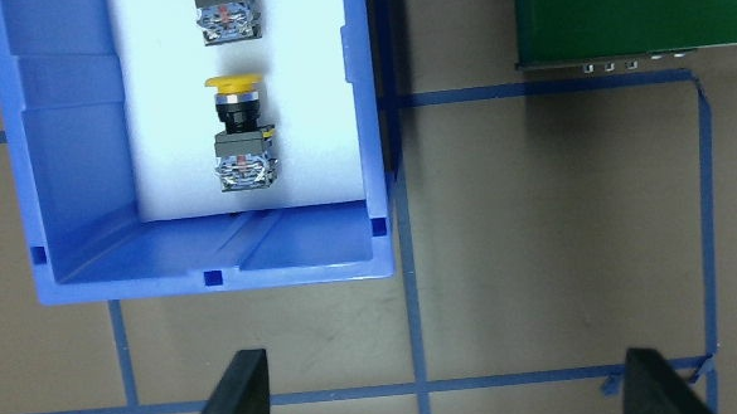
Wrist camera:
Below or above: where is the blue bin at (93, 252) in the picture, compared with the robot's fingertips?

above

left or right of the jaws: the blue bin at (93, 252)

left

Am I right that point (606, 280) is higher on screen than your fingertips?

yes

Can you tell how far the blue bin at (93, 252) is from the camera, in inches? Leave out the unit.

14.3

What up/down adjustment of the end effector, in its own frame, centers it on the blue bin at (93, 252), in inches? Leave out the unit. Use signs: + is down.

1.1

